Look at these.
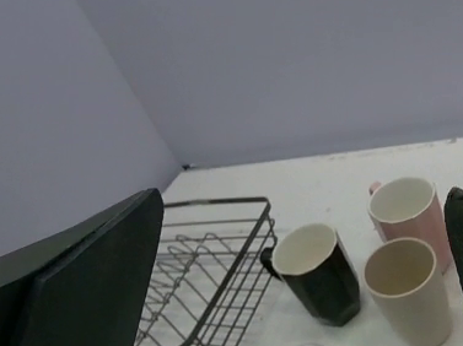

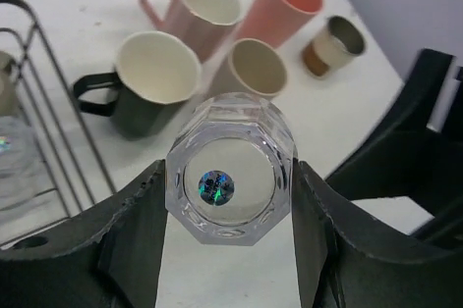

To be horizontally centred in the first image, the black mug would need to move left.
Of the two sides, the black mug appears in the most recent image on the left.
